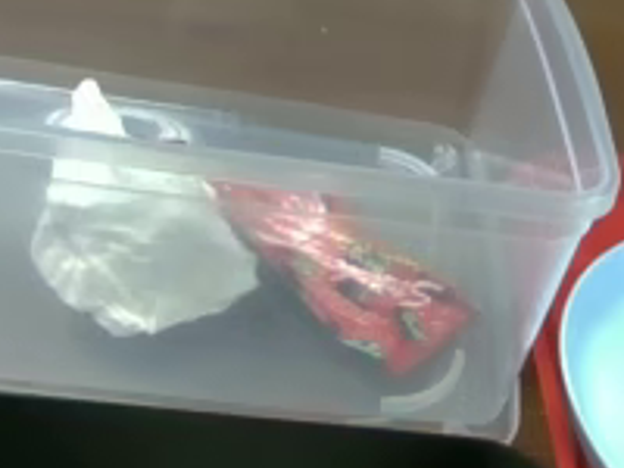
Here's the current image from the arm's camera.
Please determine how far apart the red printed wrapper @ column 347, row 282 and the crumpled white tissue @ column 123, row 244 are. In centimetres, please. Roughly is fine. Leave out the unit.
6
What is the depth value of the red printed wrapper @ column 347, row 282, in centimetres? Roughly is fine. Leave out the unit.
28
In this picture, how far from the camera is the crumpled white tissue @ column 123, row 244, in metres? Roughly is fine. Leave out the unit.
0.27
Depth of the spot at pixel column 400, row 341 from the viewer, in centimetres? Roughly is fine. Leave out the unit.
29
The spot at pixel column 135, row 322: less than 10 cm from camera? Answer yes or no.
no
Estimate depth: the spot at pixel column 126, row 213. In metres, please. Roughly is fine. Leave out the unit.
0.27
